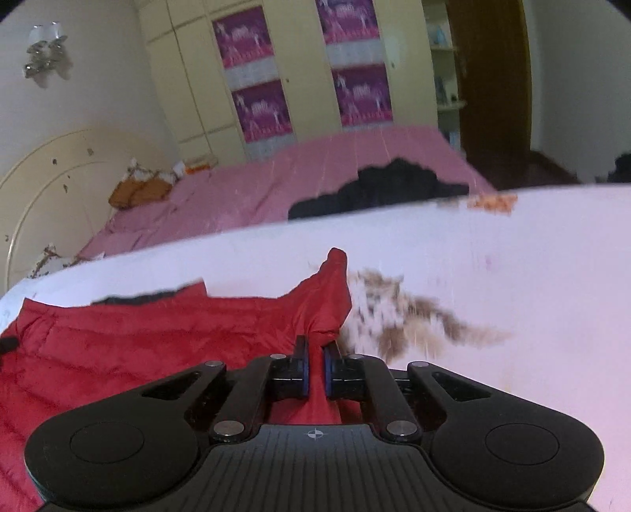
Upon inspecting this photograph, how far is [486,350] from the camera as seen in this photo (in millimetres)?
209

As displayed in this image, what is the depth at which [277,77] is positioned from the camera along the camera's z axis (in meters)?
1.76

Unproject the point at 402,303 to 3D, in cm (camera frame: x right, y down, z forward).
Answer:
(7.9, 3.0, 26.9)

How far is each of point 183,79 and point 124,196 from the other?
107.9 centimetres

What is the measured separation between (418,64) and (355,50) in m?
0.46

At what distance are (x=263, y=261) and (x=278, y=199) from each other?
810mm

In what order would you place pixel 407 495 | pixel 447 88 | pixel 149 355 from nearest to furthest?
pixel 407 495 → pixel 149 355 → pixel 447 88

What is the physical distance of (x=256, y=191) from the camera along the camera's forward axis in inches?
48.91

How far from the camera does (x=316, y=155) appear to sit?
1.42m

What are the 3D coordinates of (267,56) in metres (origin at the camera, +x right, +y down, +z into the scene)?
(-0.360, -1.516, 1.646)

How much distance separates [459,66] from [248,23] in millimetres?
1745

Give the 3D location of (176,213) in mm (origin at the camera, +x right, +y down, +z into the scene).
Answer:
(-704, -292, 1330)

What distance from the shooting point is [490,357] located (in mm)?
203

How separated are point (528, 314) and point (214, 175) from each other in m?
1.74

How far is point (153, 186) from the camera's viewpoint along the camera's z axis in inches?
58.58

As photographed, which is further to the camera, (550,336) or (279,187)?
(279,187)

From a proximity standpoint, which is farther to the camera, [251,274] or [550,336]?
[251,274]

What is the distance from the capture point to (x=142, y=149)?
1.63 metres

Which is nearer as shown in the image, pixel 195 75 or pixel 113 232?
pixel 113 232

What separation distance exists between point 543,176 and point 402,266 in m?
2.74

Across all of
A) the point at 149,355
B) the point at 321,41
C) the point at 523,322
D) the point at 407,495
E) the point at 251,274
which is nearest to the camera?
the point at 407,495

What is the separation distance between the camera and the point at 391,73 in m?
1.70

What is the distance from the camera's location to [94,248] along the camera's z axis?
1.15 metres
